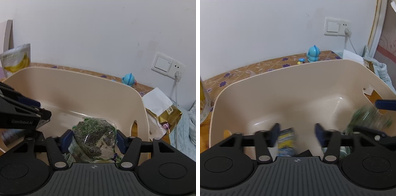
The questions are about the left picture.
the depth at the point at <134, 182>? The z-distance from the camera to the point at <134, 182> is 0.041 meters.
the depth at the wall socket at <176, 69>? The z-distance from the camera to the wall socket at <176, 69> is 0.432 meters.
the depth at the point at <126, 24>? The z-distance from the camera to the point at <126, 24> is 0.379 meters.
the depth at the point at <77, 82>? The z-distance from the camera to the point at <77, 82> is 0.258 meters.
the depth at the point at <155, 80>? The z-distance from the camera to the point at <155, 80> is 0.497 meters.
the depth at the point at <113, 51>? The z-distance from the camera to the point at <113, 51> is 0.463 meters.
